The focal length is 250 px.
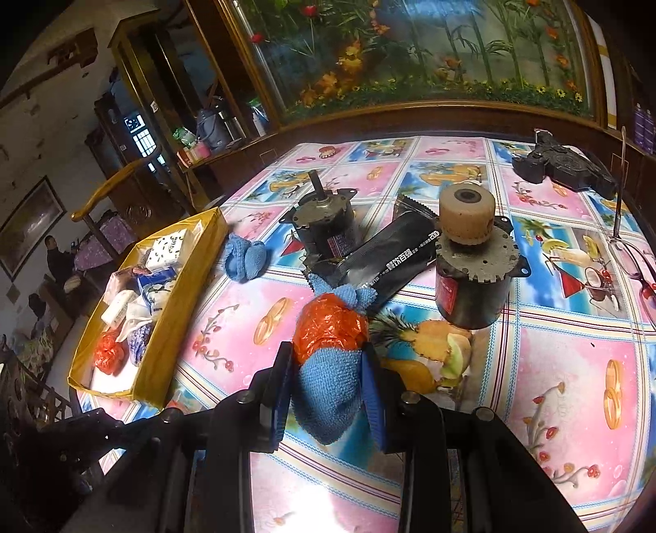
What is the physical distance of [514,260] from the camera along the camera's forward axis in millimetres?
120

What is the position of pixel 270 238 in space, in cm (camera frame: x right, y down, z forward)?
(-7.3, -6.1, 33.6)

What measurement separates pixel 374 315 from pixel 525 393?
13.2 centimetres

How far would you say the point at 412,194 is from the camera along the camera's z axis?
304mm

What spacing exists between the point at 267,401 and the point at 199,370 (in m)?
0.178

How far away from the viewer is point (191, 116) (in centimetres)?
167.0

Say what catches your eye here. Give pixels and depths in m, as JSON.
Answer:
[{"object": "black foil pouch", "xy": [390, 258], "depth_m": 0.185}, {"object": "shaft", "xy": [317, 186], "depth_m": 0.223}, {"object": "cloth", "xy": [332, 390], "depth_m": 0.098}, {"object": "orange plastic bag", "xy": [330, 328], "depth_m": 0.107}]

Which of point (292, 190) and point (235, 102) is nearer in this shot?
point (292, 190)

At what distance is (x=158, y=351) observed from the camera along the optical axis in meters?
0.206

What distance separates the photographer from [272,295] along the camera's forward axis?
0.836ft

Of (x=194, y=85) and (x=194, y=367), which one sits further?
(x=194, y=85)

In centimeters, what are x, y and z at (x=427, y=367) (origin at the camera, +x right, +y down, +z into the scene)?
(7.0, 5.7, 15.4)

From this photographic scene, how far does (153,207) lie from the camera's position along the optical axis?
0.815 meters

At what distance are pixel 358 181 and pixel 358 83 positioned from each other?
3.463ft

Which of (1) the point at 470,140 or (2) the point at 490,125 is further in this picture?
(2) the point at 490,125

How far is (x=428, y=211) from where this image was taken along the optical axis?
207 millimetres

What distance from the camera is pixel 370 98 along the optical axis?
40.05 inches

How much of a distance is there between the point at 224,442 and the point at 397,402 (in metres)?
0.055
